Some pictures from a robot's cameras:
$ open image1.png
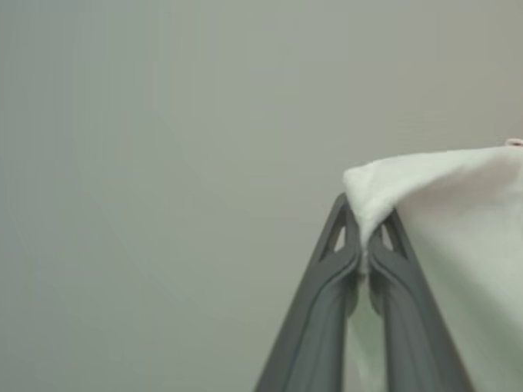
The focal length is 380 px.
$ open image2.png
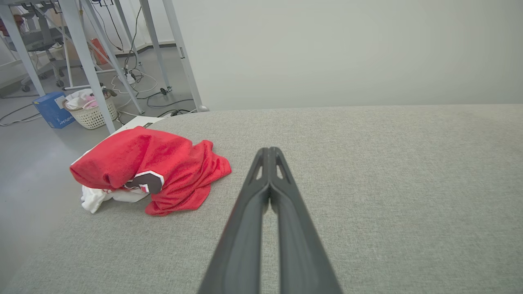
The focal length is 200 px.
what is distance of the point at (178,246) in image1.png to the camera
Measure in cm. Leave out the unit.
38.2
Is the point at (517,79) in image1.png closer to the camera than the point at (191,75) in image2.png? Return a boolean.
true
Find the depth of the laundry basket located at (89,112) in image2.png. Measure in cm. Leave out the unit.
113.4
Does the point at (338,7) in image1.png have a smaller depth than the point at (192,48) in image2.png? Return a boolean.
true
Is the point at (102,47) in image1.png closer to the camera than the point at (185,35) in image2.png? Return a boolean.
true
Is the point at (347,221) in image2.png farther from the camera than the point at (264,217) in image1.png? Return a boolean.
false
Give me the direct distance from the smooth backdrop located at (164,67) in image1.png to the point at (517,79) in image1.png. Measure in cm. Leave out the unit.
32.1
